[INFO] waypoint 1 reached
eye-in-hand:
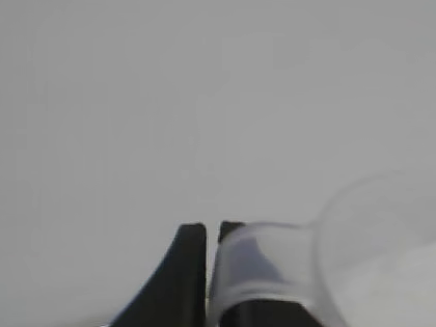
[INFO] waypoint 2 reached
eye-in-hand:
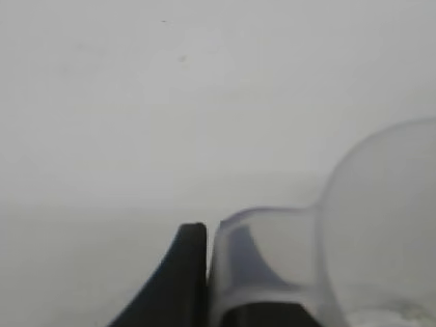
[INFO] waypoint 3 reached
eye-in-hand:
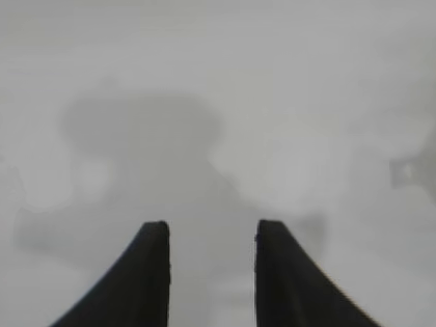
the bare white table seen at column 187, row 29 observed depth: 11.7 inches
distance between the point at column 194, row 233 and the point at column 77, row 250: 2.7 inches
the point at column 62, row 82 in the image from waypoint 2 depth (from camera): 9.2 inches
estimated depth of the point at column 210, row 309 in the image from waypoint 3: 12.4 inches
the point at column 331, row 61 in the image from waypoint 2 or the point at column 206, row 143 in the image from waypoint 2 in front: The point at column 206, row 143 in the image from waypoint 2
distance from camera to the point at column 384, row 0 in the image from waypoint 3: 11.5 inches
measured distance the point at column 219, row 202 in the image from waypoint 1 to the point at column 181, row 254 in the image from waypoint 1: 13.2 inches
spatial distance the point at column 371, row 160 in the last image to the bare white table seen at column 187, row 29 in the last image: 5.0 inches
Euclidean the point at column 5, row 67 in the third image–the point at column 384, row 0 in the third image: 8.5 inches
